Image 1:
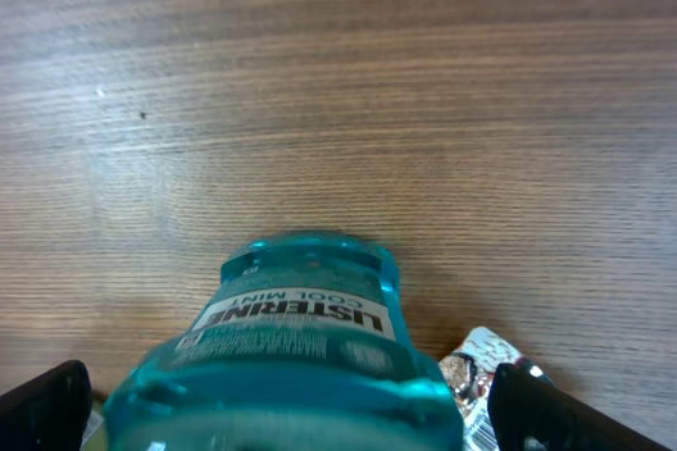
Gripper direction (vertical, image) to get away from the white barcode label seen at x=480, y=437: up.
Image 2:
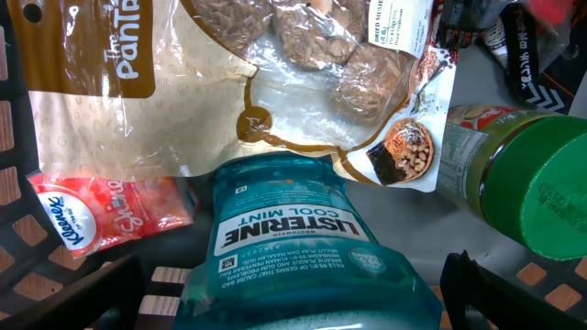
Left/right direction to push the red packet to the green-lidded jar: right.
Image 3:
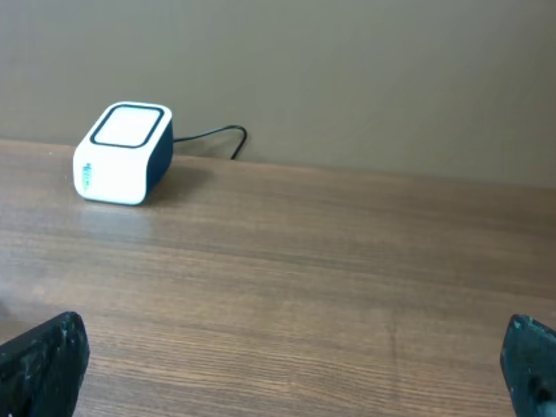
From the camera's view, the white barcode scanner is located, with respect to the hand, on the left.
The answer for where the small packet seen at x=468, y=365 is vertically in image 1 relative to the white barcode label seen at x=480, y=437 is up.
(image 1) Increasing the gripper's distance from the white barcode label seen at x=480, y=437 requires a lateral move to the left.
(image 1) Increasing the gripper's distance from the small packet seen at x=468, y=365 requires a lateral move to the left.
